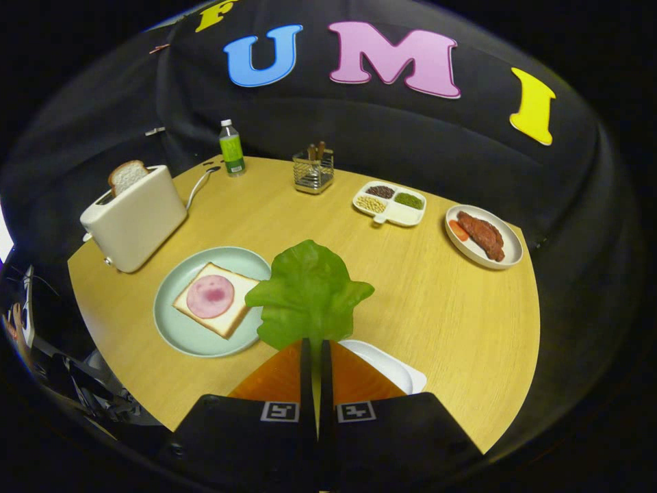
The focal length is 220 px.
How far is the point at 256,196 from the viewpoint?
55.1 centimetres

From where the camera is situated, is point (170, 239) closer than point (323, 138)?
Yes

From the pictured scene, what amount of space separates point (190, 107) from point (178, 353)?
1.088 meters

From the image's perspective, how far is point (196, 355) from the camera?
21.2cm

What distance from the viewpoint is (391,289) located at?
332mm

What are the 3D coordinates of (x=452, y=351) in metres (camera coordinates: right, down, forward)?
(0.174, 0.164, 0.244)

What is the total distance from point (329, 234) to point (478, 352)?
356 millimetres

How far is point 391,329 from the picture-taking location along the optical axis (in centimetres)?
27.8

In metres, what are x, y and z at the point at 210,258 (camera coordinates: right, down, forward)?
(-0.201, 0.022, 0.345)

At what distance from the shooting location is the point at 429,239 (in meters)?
0.420

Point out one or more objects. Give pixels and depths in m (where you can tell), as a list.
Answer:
- white tray [397, 368]: 0.222 m
- white cord [192, 193]
- round pale-green plate [176, 327]: 0.250 m

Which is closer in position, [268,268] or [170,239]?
[268,268]

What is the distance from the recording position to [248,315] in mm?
277

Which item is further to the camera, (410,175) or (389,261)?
(410,175)

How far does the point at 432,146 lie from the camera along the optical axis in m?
0.517

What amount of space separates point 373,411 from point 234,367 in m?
0.243

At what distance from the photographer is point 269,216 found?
484 mm

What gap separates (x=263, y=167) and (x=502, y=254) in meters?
0.745
